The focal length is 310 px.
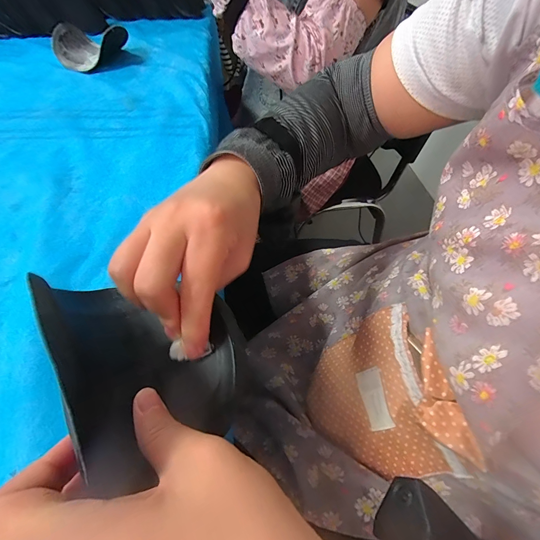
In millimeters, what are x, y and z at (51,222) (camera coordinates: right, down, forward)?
(-196, -43, 277)

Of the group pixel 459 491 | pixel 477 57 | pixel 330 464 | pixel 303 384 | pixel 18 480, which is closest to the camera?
pixel 18 480

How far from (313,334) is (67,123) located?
44.3 centimetres

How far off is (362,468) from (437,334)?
161mm

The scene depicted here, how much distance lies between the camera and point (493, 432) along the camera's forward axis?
6.58 inches

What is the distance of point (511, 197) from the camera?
0.202 metres

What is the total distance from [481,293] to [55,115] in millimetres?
518

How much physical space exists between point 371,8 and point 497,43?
0.342m

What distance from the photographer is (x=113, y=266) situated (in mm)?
170

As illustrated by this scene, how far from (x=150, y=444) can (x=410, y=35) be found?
14.07 inches

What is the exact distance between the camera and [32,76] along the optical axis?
0.474 m

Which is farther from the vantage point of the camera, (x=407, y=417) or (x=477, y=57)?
(x=407, y=417)

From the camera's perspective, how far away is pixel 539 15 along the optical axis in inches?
7.45

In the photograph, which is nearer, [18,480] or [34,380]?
[18,480]

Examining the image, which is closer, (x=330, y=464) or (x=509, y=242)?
(x=509, y=242)

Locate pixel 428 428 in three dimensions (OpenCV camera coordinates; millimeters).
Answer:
(116, 116, 232)

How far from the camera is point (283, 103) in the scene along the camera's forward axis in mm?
308

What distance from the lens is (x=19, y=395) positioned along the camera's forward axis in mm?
181

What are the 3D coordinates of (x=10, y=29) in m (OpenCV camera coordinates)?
(-0.491, -0.456, 0.574)

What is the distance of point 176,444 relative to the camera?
0.464ft

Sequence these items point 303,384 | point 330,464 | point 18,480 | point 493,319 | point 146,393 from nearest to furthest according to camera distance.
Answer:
point 18,480 → point 146,393 → point 493,319 → point 330,464 → point 303,384

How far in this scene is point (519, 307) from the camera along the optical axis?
0.177m

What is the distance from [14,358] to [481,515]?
14.47 inches
